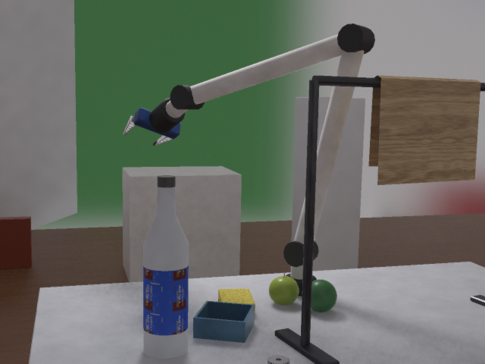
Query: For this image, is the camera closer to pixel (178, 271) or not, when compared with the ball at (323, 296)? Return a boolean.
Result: True
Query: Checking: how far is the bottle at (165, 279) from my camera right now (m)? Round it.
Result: 1.0
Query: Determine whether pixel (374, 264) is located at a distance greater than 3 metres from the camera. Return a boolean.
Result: True
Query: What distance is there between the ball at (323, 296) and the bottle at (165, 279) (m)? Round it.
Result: 0.4
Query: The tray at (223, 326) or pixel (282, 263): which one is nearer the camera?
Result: tray at (223, 326)
